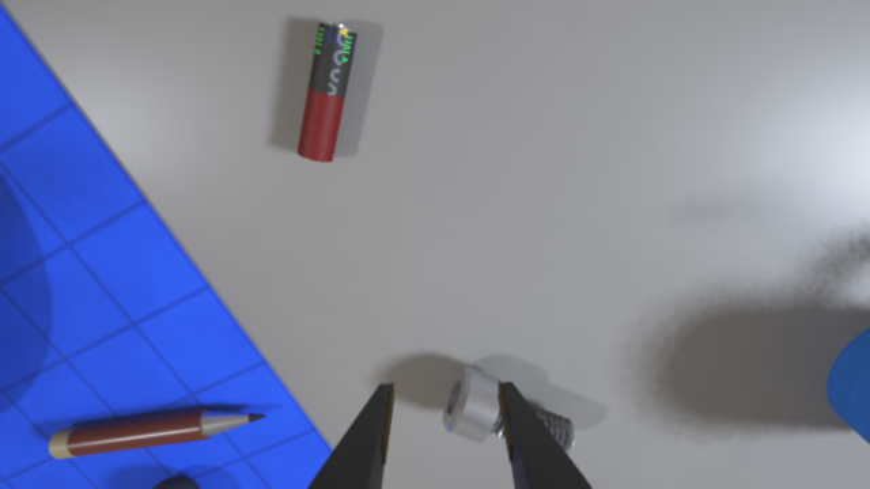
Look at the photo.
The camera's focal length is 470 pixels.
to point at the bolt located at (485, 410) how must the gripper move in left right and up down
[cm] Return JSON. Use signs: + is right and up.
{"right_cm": 1.9, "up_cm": -7.2}
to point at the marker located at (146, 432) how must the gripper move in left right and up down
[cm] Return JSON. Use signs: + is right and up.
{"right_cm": -14.9, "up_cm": -10.3}
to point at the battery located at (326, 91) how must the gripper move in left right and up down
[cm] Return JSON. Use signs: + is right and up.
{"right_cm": -4.4, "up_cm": 6.1}
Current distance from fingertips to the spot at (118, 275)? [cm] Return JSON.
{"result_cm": 19.0}
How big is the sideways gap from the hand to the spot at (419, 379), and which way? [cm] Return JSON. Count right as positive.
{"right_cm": -1.1}
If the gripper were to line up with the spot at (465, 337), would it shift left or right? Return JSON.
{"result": "right"}
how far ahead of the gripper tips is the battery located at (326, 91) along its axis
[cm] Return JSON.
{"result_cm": 9.5}
